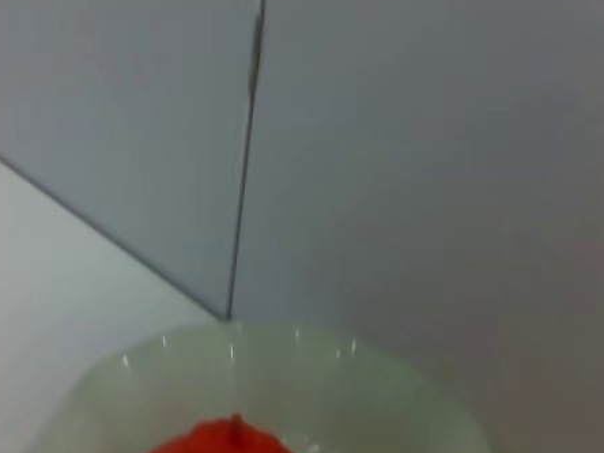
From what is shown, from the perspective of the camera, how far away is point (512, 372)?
40.1 centimetres

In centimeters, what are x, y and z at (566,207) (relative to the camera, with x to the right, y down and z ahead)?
(11.2, -0.8, 35.4)

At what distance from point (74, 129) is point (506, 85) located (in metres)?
0.349

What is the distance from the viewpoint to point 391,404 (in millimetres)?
433

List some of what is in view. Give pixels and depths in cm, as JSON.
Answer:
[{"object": "plate", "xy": [378, 389], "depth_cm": 43.8}]

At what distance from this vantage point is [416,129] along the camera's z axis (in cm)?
39.2

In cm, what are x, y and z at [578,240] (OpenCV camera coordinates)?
(11.7, 0.6, 35.5)

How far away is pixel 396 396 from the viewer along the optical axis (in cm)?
43.2

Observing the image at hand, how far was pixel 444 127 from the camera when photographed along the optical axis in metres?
0.382

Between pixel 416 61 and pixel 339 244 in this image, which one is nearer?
pixel 416 61

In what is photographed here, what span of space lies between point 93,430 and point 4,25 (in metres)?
0.357

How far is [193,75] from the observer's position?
0.487 metres

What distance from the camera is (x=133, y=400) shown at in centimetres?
41.2

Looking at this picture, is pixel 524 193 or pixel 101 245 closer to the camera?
pixel 524 193

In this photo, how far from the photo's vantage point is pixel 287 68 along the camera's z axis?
1.432 feet

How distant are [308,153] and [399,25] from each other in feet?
0.308

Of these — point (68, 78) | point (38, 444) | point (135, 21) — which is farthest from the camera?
point (68, 78)

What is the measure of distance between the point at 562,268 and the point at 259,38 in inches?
7.78
